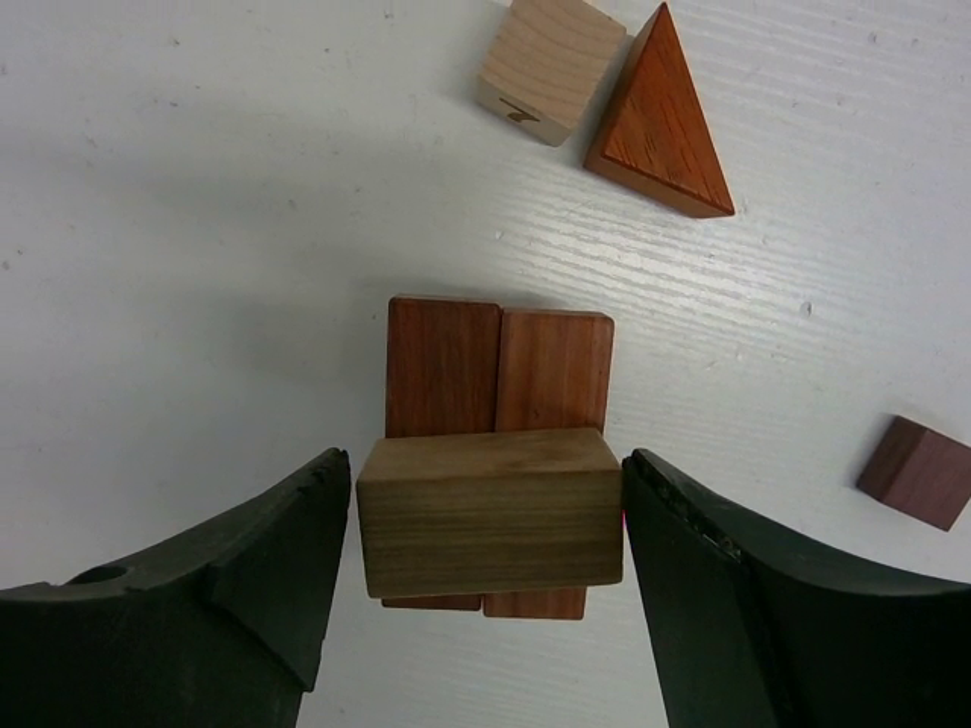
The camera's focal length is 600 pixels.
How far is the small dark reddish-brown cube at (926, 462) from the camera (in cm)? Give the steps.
True size ≈ 2.9 cm
Edge pixels: (904, 511), (939, 434)
Apparent size = √((939 - 904)² + (511 - 434)²) = 85 px
Depth = focal length · true size / apparent size = 600 · 2.9 / 85 = 20.5 cm
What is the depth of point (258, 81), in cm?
17.8
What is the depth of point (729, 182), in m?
0.189
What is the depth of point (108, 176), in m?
0.182
